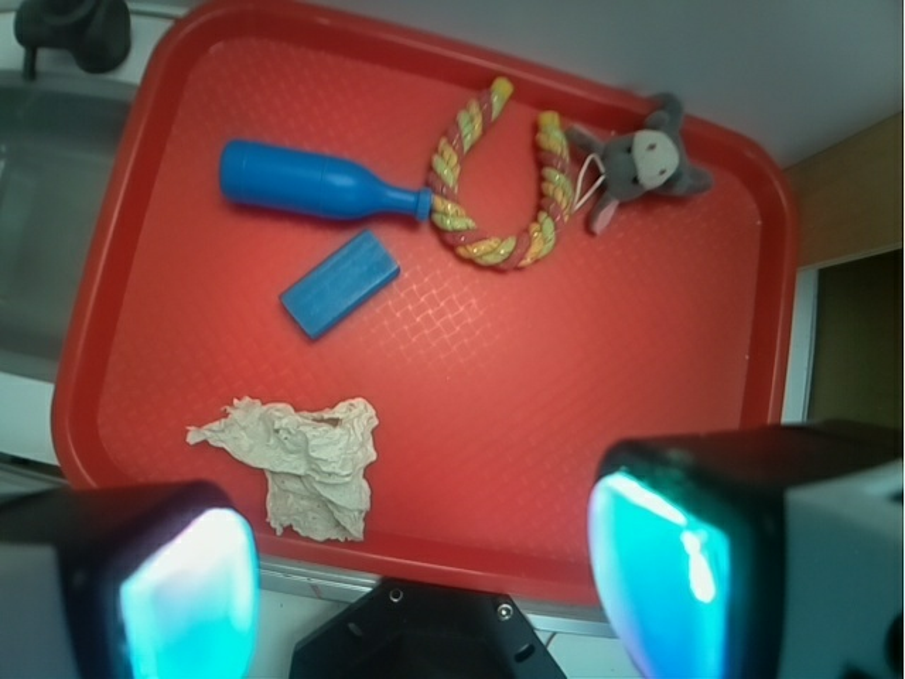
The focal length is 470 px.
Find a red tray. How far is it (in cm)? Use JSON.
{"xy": [129, 268], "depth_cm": 22.7}
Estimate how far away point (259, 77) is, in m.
0.241
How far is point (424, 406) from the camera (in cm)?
24.2
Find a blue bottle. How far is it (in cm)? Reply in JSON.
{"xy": [314, 180], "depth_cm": 22.1}
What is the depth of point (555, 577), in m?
0.236
